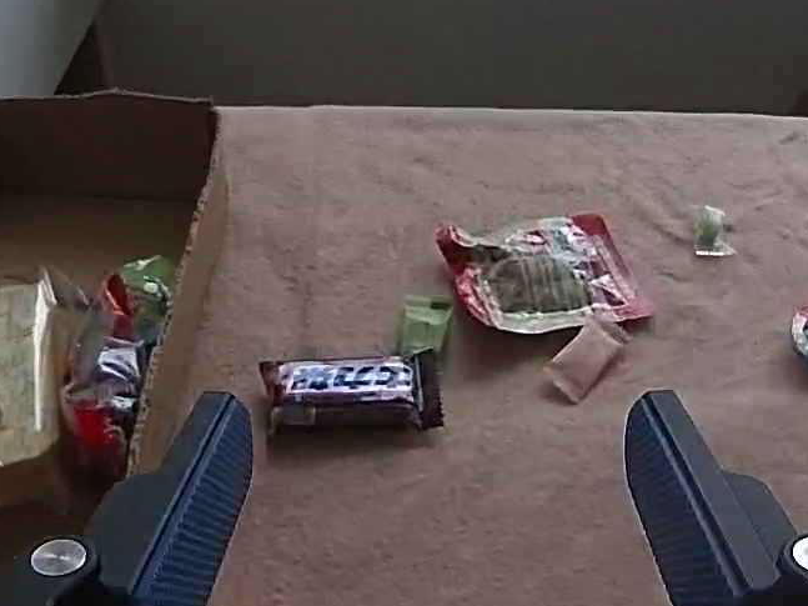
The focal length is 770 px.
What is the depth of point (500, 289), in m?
0.376
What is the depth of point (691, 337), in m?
0.373
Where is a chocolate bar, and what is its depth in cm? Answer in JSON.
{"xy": [394, 392], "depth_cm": 31.6}
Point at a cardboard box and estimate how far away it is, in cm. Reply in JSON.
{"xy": [13, 184], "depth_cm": 40.1}
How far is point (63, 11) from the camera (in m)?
0.721
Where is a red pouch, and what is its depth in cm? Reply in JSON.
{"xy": [547, 274], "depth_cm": 38.3}
